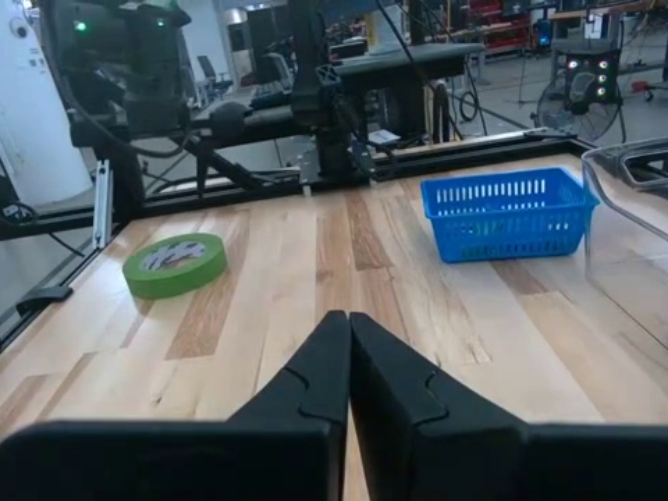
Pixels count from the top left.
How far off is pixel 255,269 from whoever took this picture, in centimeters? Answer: ~51.9 centimeters
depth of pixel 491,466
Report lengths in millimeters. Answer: ~39 millimeters
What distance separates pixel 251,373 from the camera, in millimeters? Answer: ~354 millimeters
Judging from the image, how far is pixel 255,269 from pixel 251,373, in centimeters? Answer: ~18.4 centimeters
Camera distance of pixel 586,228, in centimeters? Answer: ~43.1 centimeters
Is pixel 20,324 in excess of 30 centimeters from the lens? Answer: Yep
